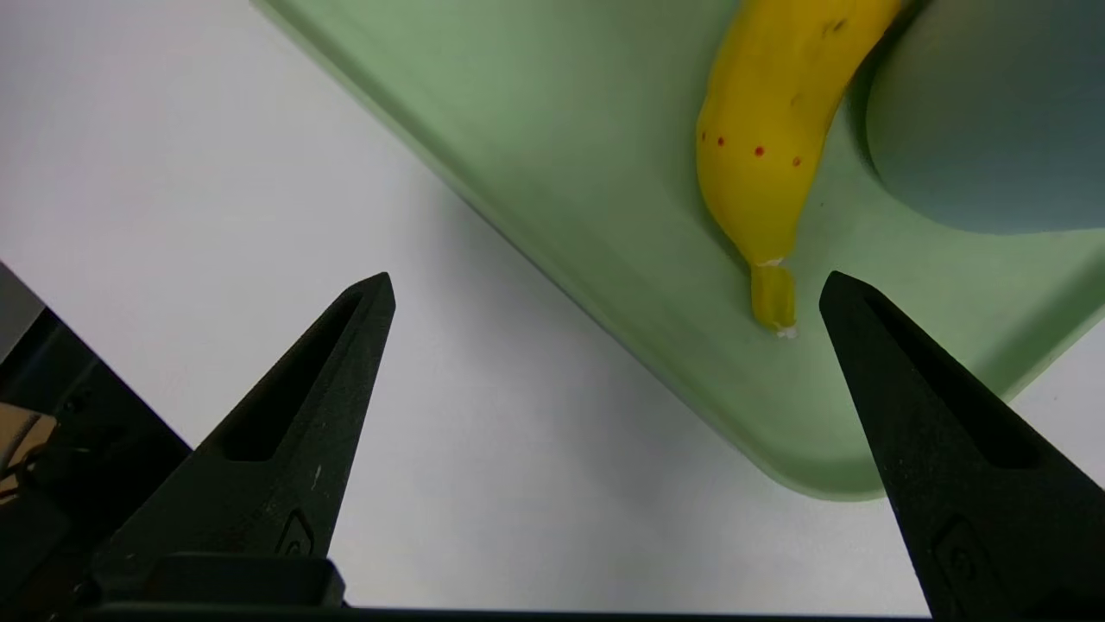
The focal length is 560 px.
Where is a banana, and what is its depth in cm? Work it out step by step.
Position in the image: (799, 41)
Endpoints: (696, 122), (818, 161)
Apparent size = sqrt((818 - 696)^2 + (161 - 122)^2) = 128 px
Physical size ≈ 3.3 cm
Depth = focal length * physical size / apparent size = 560 * 3.3 / 128 = 14.4 cm
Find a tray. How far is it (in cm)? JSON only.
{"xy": [535, 93], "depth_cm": 17.9}
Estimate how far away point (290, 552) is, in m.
0.074
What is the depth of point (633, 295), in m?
0.180
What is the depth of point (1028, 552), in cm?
6.4
